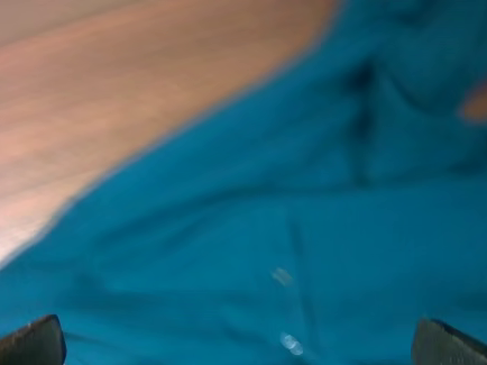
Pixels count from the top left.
how much left or right till im lined up with the blue shirt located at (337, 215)
1) 0.082 m left 2) 0.082 m right
2
How far ahead along the tool axis is the blue shirt from the TCP?
1) 0.149 m 2) 0.227 m
2
